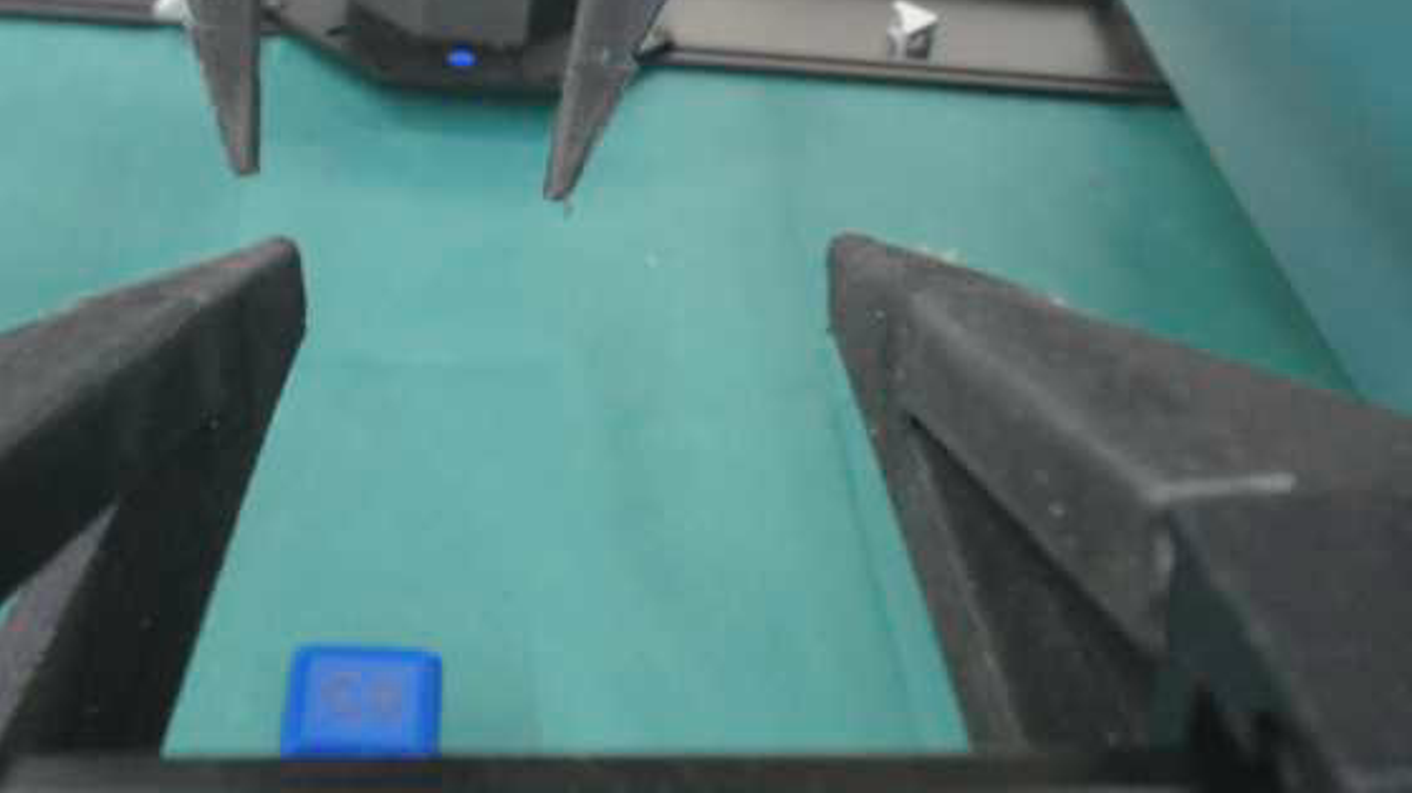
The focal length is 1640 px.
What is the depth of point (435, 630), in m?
0.492
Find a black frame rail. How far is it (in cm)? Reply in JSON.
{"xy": [933, 36], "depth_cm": 83.3}
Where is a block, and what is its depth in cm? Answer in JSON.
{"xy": [364, 698], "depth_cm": 40.8}
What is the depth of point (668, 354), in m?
0.620
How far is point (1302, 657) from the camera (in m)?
0.078
